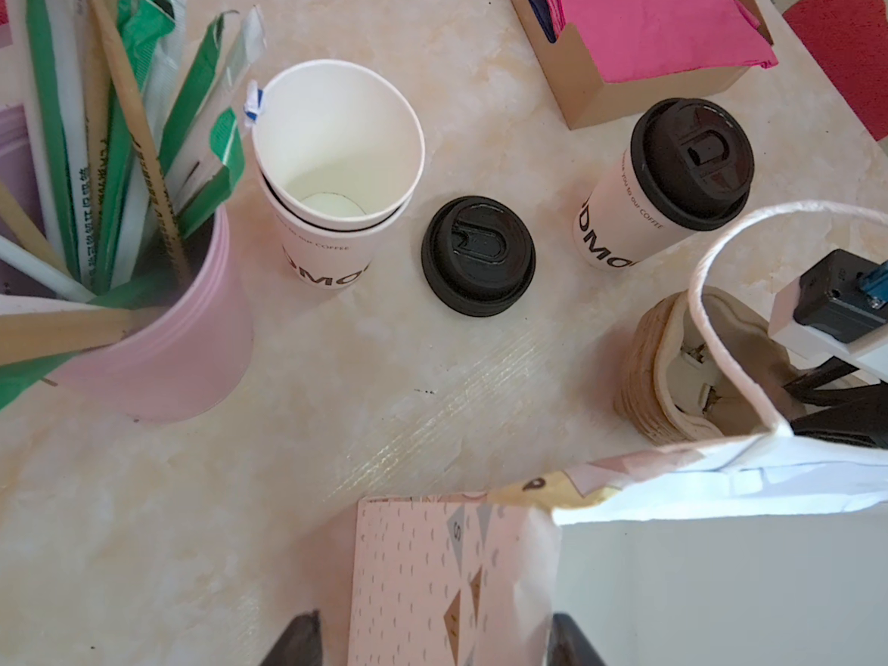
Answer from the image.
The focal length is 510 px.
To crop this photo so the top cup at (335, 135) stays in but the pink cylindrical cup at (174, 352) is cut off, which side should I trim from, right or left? left
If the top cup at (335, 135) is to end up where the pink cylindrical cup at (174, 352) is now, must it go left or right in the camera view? left
